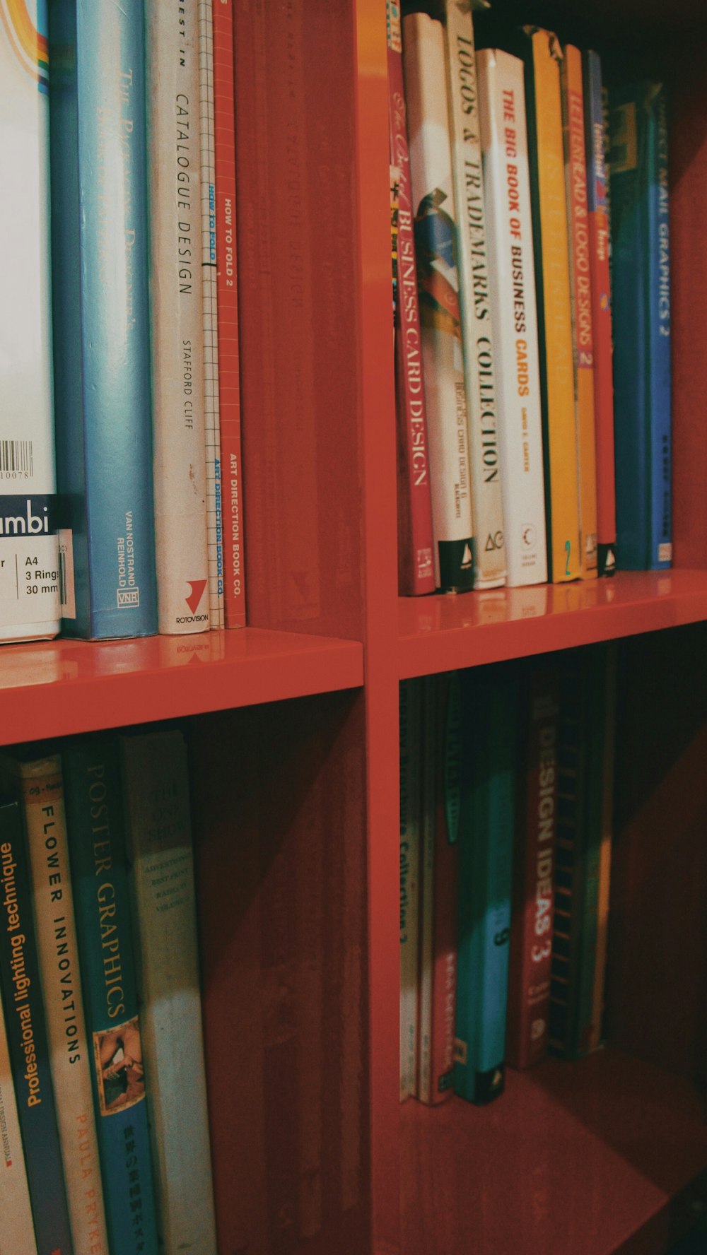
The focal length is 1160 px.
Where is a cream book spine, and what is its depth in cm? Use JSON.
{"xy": [514, 311], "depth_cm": 59.5}
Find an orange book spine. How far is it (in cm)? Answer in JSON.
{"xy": [555, 309], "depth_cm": 61.6}
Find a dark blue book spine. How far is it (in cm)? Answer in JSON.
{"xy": [658, 336], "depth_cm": 67.2}
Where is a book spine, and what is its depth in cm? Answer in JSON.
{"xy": [438, 299], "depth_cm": 56.1}
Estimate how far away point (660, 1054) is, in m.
0.74
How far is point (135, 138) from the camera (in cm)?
45.1
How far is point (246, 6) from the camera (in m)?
0.47
